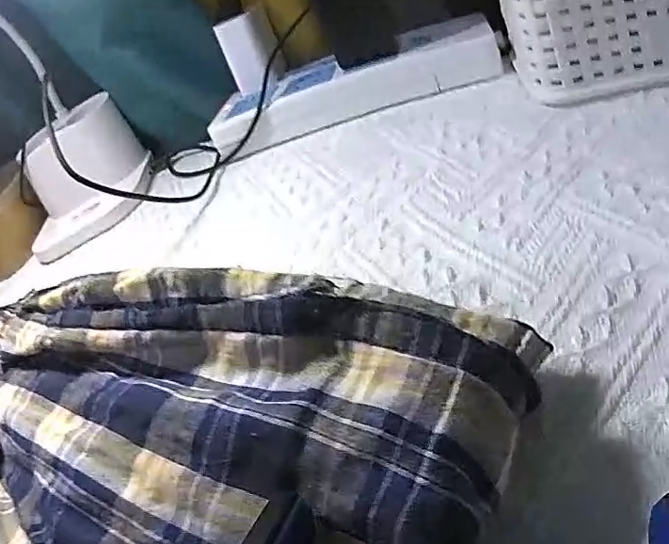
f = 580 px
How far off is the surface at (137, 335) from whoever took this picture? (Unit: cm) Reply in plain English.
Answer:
In this image, the depth of the surface at (137, 335) is roughly 16.1 cm.
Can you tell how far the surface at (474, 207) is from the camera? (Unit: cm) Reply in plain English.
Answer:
The surface at (474, 207) lies at roughly 23.2 cm from the camera.
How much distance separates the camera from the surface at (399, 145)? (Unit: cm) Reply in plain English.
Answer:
The surface at (399, 145) appears at a camera distance of 30.3 cm.
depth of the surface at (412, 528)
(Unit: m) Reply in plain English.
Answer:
Seen from the camera, the surface at (412, 528) lies at a depth of 0.102 m.
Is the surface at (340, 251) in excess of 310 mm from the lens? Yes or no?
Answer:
no
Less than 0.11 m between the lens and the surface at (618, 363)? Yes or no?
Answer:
no
